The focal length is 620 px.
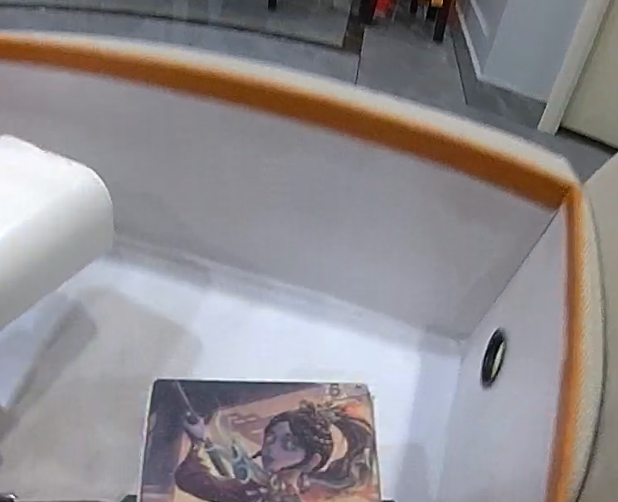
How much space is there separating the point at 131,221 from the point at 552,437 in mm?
203

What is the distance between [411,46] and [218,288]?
188.3cm

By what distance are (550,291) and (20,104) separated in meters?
0.209

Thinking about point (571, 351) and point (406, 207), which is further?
point (406, 207)

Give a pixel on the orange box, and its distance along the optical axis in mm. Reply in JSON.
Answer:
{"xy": [189, 72], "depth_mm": 199}

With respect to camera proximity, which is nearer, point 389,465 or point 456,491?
point 456,491

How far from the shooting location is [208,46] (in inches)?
66.68

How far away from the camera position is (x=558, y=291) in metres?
0.181

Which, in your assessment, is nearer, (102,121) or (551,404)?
(551,404)

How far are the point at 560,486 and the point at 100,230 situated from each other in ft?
0.559

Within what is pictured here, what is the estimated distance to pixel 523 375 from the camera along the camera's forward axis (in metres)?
0.195

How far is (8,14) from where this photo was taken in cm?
174.7

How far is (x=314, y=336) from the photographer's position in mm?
275

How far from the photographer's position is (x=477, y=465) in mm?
208

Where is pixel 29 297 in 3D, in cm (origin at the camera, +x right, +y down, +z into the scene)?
(-9.1, 1.3, 18.9)

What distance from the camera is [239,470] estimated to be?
0.124 metres

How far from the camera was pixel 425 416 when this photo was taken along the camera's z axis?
0.854ft

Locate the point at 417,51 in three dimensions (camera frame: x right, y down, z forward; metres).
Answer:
(0.357, -0.662, 1.952)
